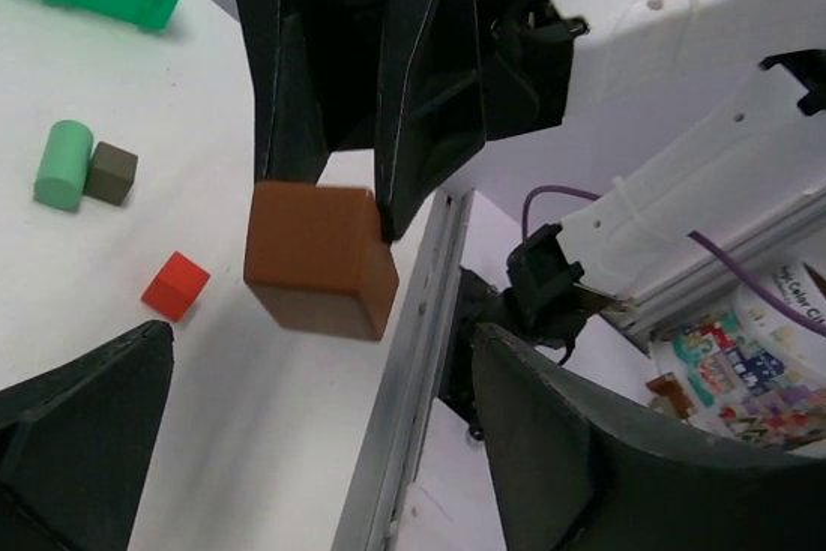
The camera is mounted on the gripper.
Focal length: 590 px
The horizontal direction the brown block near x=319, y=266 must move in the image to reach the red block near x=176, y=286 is left.
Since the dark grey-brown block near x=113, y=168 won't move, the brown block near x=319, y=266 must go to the left in the image to meet it.
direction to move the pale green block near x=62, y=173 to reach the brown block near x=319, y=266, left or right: right
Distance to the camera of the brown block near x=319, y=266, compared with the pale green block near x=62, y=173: closer.
